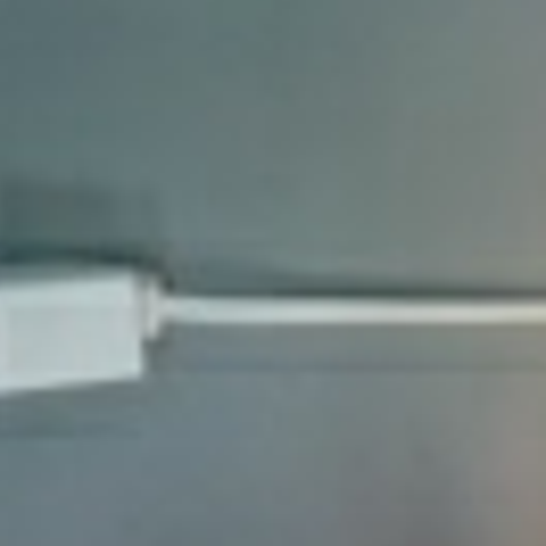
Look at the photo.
[request] Tell me by how much point (310, 541) is farther from the camera than point (500, 103). I need it in cm.
[reply] 5 cm
[request] What depth does the camera see point (442, 459) at in cm?
[reply] 36 cm
[request] distance from camera to point (442, 227) in cm?
[reply] 34 cm
[request] Give me the range from the camera to point (235, 45). I need it in cm.
[reply] 32 cm
[request] What is the depth value of point (301, 210) in cm?
[reply] 34 cm
[request] Estimate the distance between the camera and point (401, 508). I need it in cm.
[reply] 37 cm
[request] how far away is point (301, 210) from point (310, 541)
I need it in cm.
[reply] 11 cm
[request] need distance point (442, 459) to point (401, 508)
I need it in cm.
[reply] 2 cm
